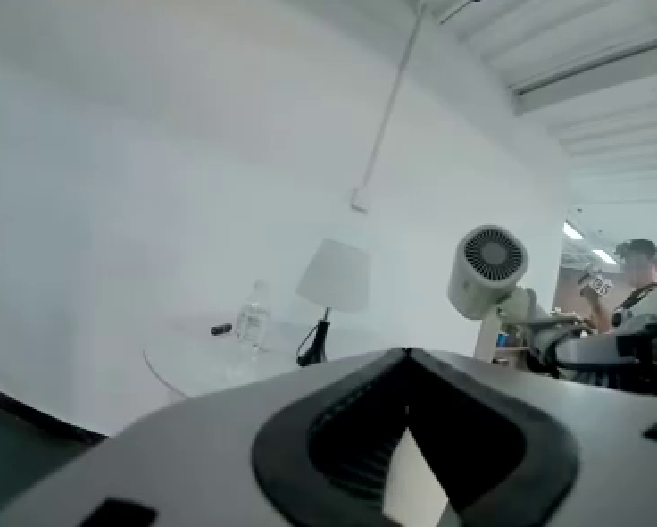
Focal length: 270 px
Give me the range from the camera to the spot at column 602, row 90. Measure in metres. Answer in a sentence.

From the viewpoint of this photo, the spot at column 602, row 90 is 0.836 m away.

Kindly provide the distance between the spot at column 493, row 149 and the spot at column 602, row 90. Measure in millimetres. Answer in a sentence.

Measured point to point, the spot at column 493, row 149 and the spot at column 602, row 90 are 817 mm apart.

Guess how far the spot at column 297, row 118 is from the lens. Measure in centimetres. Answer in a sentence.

Looking through the camera, the spot at column 297, row 118 is about 104.4 cm away.

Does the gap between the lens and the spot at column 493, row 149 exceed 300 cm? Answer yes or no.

No.

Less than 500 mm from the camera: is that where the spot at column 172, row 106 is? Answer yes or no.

No.

